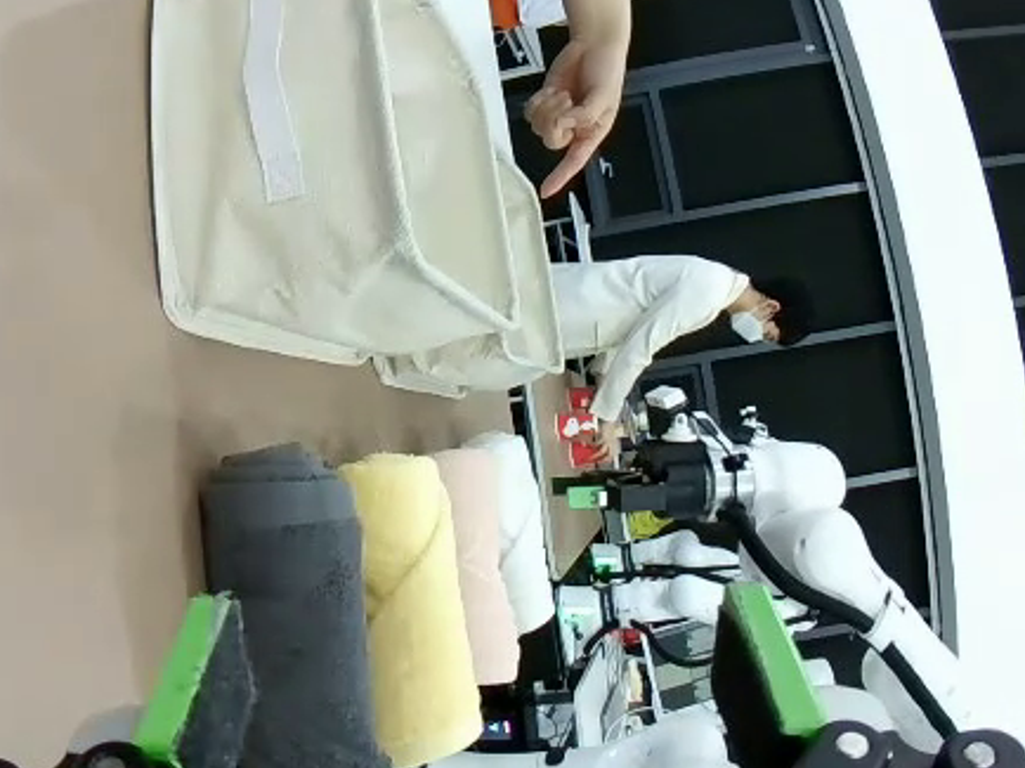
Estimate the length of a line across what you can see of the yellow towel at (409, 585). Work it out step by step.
Real size ≈ 21.5 cm
Endpoints: (392, 455), (433, 759)
Apparent size = √((433 − 392)² + (759 − 455)²) = 307 px
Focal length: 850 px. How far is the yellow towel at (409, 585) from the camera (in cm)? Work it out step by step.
Depth = focal length × real size ÷ apparent size = 850 × 21.5 ÷ 307 = 59.5 cm
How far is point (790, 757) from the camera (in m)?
0.108
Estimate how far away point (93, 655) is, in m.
0.320
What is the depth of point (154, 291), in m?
0.416
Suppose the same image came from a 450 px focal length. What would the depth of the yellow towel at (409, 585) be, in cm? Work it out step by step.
Depth = focal length × real size ÷ apparent size = 450 × 21.5 ÷ 307 = 31.5 cm
